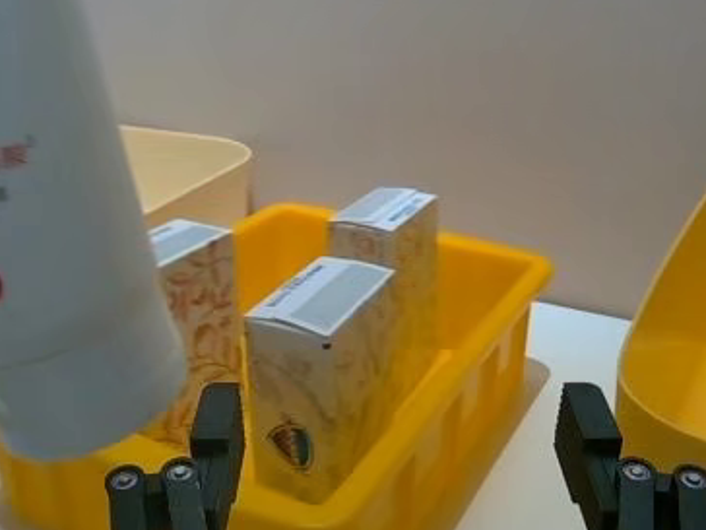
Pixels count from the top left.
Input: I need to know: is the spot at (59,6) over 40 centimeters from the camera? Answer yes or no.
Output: No.
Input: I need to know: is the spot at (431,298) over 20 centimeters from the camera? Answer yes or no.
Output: Yes.
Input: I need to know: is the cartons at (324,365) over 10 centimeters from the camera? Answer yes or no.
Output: Yes.
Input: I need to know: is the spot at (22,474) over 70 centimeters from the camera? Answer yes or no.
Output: No.
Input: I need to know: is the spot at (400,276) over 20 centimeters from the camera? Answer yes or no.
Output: Yes.
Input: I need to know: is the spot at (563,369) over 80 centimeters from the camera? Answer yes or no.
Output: No.
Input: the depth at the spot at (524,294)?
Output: 36.9 centimeters.
